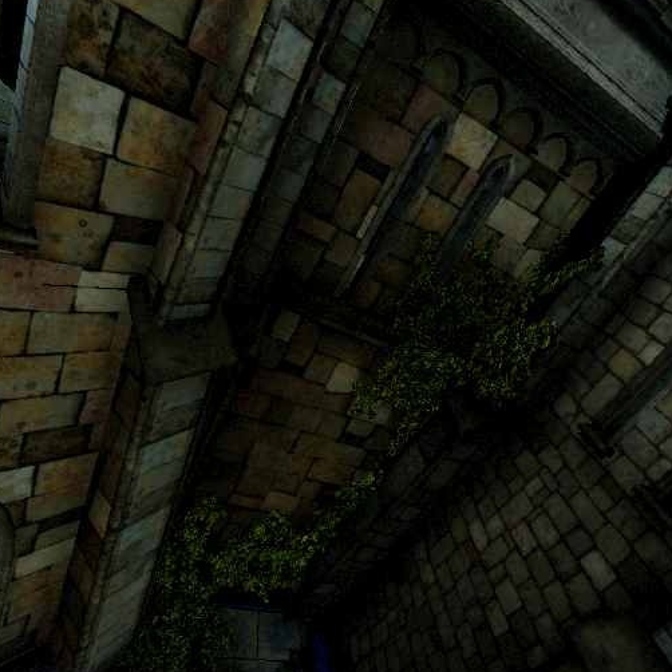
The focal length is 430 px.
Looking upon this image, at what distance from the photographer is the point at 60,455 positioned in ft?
14.5

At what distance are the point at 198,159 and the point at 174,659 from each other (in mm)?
7138

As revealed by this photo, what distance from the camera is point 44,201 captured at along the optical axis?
121 inches

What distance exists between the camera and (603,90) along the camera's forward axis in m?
4.60

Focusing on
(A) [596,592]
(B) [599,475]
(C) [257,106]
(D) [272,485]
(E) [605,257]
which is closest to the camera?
(C) [257,106]

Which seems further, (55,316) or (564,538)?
(564,538)

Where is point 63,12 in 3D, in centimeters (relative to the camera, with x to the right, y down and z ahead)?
(-151, -180, 252)

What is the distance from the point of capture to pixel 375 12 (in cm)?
394

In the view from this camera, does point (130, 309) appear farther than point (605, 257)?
No

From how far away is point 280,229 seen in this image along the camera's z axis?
4.83 meters

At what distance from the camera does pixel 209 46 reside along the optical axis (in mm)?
3113

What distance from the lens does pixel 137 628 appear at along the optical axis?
6.23 metres

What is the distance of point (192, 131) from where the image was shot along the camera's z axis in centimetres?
340

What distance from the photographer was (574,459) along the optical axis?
201 inches

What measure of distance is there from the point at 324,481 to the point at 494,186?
17.1 ft

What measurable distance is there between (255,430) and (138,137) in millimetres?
4388

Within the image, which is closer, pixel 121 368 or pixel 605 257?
pixel 121 368

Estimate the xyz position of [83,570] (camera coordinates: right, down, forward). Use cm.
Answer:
(-301, 282, 521)

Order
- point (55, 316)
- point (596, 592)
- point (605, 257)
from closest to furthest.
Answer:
point (55, 316)
point (596, 592)
point (605, 257)

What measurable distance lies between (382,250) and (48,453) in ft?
14.0

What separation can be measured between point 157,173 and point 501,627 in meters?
6.11

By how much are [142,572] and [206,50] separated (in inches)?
231

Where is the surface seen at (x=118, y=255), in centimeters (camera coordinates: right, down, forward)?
(-179, -66, 365)
